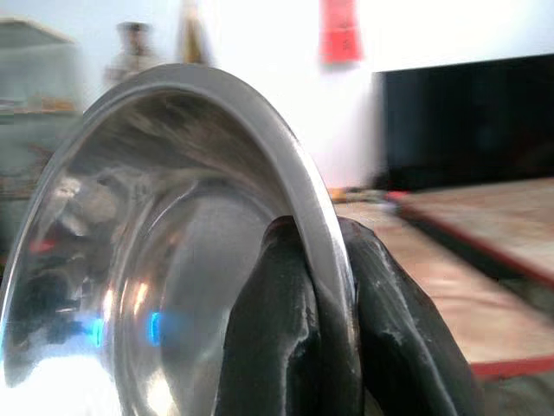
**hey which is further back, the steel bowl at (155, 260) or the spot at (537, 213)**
the spot at (537, 213)

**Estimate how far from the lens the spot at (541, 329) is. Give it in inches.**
about 15.8 in

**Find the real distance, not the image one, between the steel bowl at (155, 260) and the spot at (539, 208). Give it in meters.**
about 1.022 m

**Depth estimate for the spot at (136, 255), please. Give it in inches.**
about 6.5 in

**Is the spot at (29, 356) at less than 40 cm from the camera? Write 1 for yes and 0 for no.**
1

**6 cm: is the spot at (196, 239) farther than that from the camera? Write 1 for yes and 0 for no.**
1

